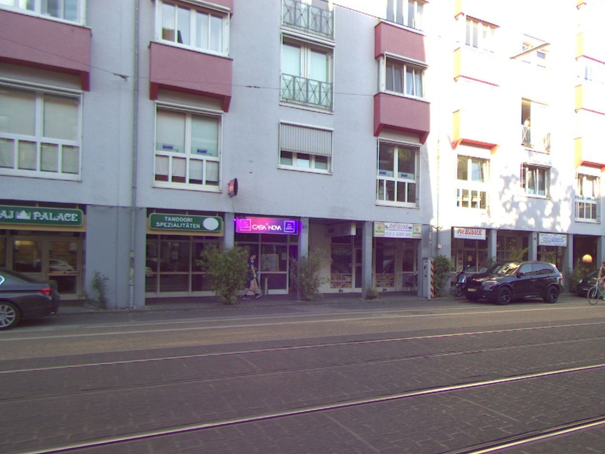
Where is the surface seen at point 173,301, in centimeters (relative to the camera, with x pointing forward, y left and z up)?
(1614, 424, -241)

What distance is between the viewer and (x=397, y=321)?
11.3m

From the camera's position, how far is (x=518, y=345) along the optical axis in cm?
742

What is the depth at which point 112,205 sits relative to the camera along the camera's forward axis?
15362mm

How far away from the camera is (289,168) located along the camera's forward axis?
17.6 meters

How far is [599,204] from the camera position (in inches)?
970

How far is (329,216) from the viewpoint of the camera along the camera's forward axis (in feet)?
60.0

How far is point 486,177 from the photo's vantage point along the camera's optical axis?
21.5 m

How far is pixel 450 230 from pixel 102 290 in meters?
14.1

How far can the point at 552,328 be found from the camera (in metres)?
9.20

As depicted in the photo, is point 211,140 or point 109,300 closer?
point 109,300

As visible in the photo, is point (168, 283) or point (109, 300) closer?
point (109, 300)

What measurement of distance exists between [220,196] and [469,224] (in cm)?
1135

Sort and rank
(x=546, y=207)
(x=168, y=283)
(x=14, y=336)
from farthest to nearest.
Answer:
(x=546, y=207) → (x=168, y=283) → (x=14, y=336)

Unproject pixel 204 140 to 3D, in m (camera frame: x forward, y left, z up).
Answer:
(16.81, 3.30, 2.86)

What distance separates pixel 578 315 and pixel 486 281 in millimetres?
6529

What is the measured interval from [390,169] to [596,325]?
37.3 feet

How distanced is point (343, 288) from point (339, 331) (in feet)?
39.4

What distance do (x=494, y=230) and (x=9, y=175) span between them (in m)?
22.0

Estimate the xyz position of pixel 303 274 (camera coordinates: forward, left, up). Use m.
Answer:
(17.31, -0.09, -1.67)

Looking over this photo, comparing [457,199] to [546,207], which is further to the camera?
[546,207]

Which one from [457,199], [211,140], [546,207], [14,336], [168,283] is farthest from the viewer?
[546,207]

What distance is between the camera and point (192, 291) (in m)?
19.1
